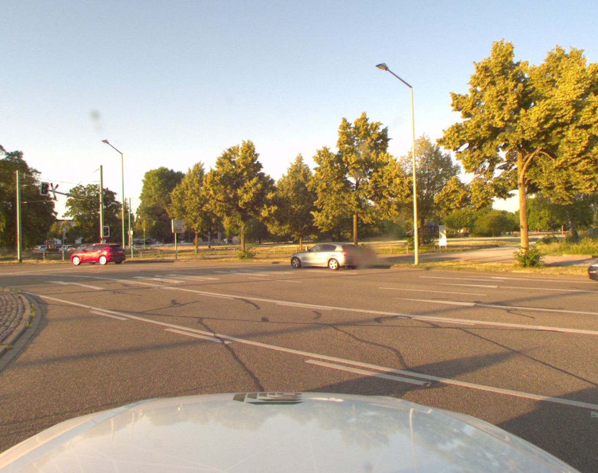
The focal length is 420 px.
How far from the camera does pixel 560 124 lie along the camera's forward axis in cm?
1796

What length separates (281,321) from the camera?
7793mm

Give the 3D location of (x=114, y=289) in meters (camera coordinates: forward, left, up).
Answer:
(13.32, 6.13, -1.71)

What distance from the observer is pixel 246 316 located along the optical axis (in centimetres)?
821

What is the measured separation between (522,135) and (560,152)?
5.57ft

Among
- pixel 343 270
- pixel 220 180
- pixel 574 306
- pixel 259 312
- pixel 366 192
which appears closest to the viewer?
pixel 259 312

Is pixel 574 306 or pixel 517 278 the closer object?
pixel 574 306

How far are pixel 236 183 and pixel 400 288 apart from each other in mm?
22161

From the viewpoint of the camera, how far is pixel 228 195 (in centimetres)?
3147

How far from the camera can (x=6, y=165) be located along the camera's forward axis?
151 feet

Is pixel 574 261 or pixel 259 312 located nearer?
pixel 259 312

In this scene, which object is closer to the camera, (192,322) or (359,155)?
(192,322)

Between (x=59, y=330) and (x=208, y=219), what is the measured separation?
3919 centimetres

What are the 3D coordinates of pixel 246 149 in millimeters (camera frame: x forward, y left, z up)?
(33110, 4380, 6820)

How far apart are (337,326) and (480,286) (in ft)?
27.0

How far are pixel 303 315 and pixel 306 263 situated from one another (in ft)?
47.5

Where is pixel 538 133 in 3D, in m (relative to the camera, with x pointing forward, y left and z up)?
(17.40, -9.29, 4.00)

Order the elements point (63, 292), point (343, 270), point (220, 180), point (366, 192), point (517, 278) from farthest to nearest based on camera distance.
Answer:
point (220, 180) → point (366, 192) → point (343, 270) → point (517, 278) → point (63, 292)

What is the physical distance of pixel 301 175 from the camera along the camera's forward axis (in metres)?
39.9

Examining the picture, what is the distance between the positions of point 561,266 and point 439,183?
12.6 meters

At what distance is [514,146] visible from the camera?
18.7 metres

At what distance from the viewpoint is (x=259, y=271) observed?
20876 millimetres

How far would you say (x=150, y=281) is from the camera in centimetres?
1591
